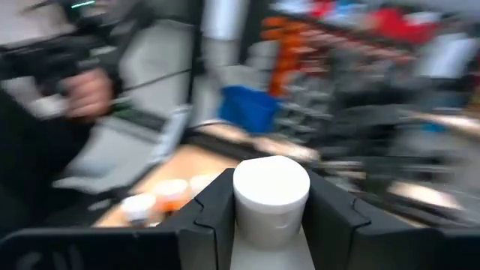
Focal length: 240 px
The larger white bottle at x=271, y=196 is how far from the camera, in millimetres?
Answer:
About 81 millimetres from the camera.
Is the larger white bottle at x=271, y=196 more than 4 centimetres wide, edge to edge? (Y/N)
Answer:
N
